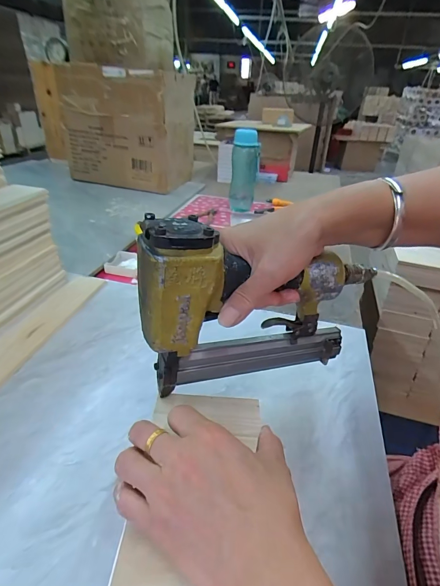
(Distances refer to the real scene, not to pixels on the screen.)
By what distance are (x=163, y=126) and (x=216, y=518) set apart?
108.8cm

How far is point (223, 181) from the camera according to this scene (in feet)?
4.582

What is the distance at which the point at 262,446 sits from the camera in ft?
0.876

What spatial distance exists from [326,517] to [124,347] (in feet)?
1.033

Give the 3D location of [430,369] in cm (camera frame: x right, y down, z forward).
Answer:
(45.1, 16.5, 71.1)

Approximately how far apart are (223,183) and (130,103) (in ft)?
1.626

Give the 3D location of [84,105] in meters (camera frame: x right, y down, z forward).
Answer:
(-0.434, -0.602, 1.062)

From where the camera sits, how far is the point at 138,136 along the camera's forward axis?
3.495 feet

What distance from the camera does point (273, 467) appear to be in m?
0.235

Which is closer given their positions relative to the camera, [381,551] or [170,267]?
[170,267]

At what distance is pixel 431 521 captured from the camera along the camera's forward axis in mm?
287

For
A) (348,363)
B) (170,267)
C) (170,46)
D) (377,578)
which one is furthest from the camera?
(170,46)

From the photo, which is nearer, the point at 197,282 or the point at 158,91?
the point at 197,282

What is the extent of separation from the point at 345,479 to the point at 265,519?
0.179 m

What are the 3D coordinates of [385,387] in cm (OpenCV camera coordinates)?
(38.4, 21.9, 77.0)

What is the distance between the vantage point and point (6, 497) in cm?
29.7

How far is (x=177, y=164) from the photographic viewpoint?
3.925 feet

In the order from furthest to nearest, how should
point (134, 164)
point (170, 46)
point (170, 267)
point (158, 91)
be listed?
point (170, 46) > point (134, 164) > point (158, 91) > point (170, 267)

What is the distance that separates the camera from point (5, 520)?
283 millimetres

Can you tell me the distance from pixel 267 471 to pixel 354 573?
131 millimetres

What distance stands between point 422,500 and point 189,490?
0.235 m

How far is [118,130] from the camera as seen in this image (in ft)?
3.506

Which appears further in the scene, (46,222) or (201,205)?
(201,205)
